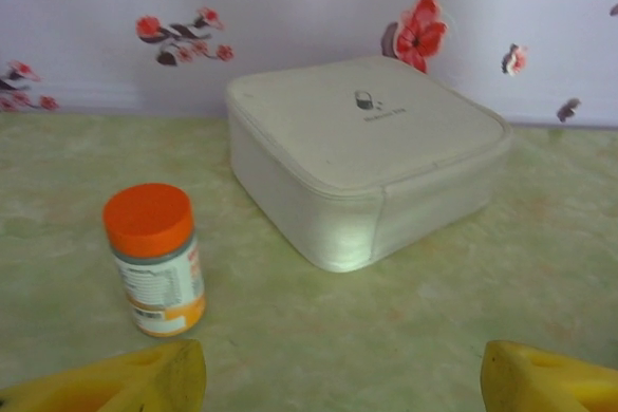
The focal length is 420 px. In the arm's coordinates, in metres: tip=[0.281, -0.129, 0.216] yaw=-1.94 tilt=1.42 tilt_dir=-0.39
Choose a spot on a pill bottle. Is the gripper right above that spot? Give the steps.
Pill bottle: at (149, 224)
Spot straight below the gripper: below the picture
Offset right in the picture ≈ -0.106 m
Offset up in the picture ≈ 0.129 m
Picture right, in the arm's axes = (cos(yaw), sin(yaw)) = (cos(-1.94), sin(-1.94)) = (-0.361, -0.933)
Picture up, in the arm's axes = (-sin(yaw), cos(yaw)) = (0.933, -0.361)
Move = offset right × picture right + offset up × picture up = -0.106 × (-0.361, -0.933) + 0.129 × (0.933, -0.361) = (0.159, 0.052) m
Target = tip + move = (0.281, -0.129) + (0.159, 0.052) = (0.440, -0.077) m
Distance to move = √(0.159² + 0.052²) = 0.167 m
Lined up (within 0.02 m)? 0.167 ≥ 0.02, so no
